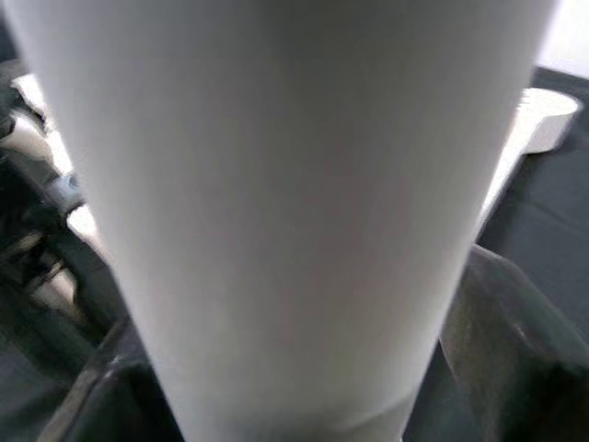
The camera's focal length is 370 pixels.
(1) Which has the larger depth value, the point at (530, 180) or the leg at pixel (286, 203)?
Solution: the point at (530, 180)
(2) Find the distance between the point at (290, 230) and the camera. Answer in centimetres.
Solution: around 4.7 cm
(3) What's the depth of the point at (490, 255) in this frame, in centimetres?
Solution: around 7.7 cm
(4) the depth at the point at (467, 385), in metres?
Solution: around 0.071 m
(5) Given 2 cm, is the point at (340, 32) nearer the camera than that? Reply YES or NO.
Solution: NO
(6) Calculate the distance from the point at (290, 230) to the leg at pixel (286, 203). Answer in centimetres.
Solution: around 0.4 cm
